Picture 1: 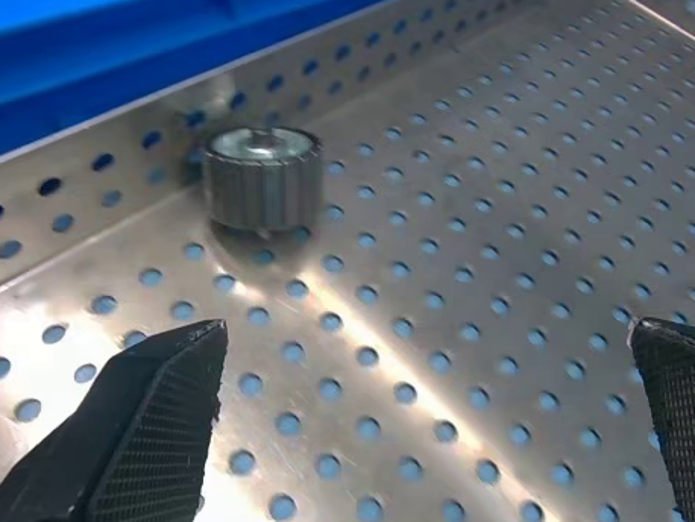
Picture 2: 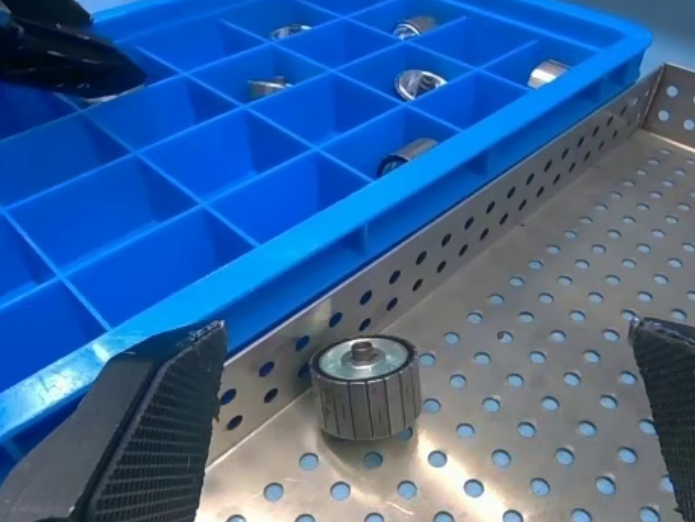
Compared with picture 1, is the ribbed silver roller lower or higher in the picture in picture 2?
lower
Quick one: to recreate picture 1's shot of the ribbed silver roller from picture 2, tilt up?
no
